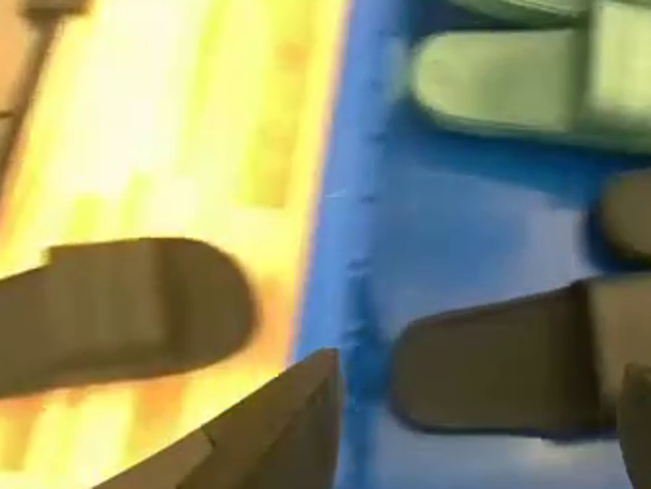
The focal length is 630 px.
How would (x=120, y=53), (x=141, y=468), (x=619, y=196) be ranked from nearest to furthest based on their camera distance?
(x=141, y=468) → (x=619, y=196) → (x=120, y=53)

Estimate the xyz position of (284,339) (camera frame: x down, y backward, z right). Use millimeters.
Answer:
(70, -467, -28)

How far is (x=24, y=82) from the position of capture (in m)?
0.59

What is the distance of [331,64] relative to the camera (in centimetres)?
55.8

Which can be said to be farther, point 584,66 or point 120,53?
point 120,53

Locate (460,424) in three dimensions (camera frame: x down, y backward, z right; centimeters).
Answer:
(11.8, -40.0, 8.9)

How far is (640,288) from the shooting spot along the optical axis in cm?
35.4

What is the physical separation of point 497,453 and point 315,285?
227 millimetres

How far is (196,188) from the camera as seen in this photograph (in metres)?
0.53

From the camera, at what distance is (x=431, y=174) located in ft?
1.63

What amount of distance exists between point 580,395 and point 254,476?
363 mm

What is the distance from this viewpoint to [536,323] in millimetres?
396

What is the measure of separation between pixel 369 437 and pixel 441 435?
0.162ft

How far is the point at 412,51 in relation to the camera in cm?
49.6

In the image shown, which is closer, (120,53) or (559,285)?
(559,285)

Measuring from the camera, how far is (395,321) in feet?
1.50

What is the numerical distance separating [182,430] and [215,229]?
153mm

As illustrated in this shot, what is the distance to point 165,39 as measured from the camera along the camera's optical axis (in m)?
0.59

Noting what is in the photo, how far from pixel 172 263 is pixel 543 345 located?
26.1cm

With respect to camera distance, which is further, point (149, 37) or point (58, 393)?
point (149, 37)

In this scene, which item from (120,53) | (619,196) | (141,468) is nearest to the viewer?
(141,468)

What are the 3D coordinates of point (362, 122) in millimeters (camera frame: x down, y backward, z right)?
(-57, -295, 18)

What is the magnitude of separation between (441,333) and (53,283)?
0.26m
